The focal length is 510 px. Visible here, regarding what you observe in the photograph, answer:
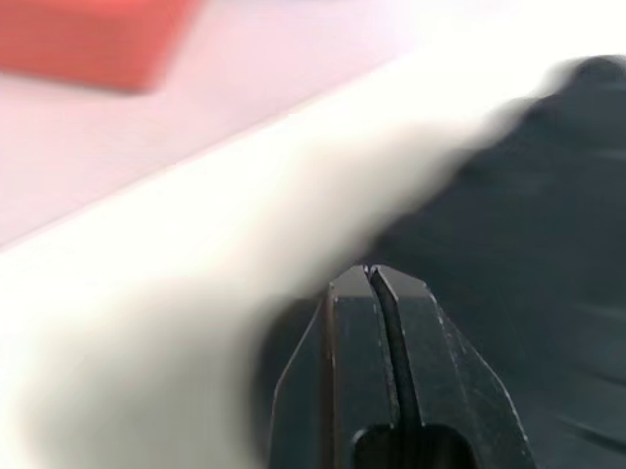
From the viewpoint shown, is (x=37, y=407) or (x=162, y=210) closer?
(x=37, y=407)

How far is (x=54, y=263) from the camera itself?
0.199 meters

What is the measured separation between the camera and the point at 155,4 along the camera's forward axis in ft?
0.778

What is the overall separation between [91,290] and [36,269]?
0.081 ft

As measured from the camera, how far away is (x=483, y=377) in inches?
2.60

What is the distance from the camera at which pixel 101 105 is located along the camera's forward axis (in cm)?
25.6

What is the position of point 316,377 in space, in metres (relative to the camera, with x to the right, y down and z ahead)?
(0.000, 0.019, 0.066)

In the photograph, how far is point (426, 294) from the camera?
0.077 metres

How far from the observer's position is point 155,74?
0.832 ft

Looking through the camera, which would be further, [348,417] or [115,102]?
[115,102]

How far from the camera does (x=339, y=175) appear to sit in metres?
0.229

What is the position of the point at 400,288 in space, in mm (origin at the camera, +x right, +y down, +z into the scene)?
(14, 8, 78)

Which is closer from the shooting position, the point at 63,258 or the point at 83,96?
the point at 63,258

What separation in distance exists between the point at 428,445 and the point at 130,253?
0.170 metres

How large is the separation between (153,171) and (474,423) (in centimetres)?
20.1

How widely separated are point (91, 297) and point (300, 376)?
14.9 cm

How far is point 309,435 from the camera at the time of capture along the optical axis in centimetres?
5.9
